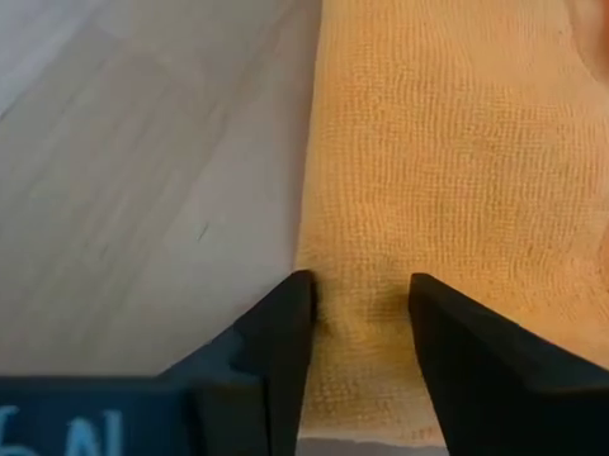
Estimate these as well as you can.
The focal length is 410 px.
**Question:** How far back from the lens is the point at [412, 143]?
**Answer:** Maybe 12.4 cm.

**Question:** depth of the point at [57, 205]
**Answer:** Looks like 9.2 cm.

**Question:** Depth comparison between the point at [357, 37] and the point at [67, 188]: which is farther?
**Answer:** That's the point at [357, 37].

**Question:** What is the distance between the camera and the point at [180, 316]?
**Answer:** It's about 9.5 cm away.

**Question:** Let me know the depth of the point at [208, 188].
**Answer:** Maybe 10.5 cm.

**Question:** What's the camera depth reading for the point at [24, 213]?
**Answer:** I'd say 9.0 cm.

**Question:** Roughly how far is the point at [412, 143] from the point at [357, 37] in the actual scene?
**Answer:** approx 3.7 cm

